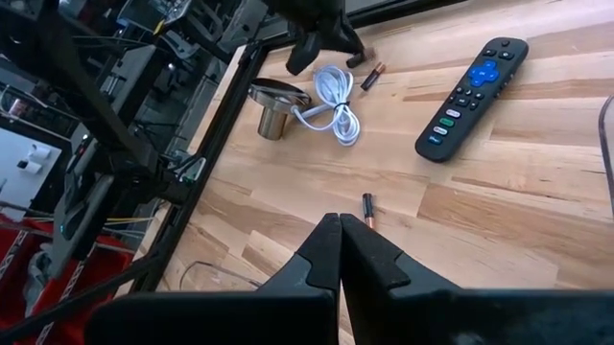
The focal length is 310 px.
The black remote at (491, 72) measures 3.9 cm across.
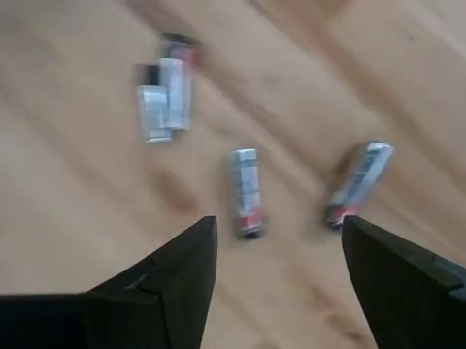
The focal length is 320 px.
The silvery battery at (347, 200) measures 1.3 cm across.
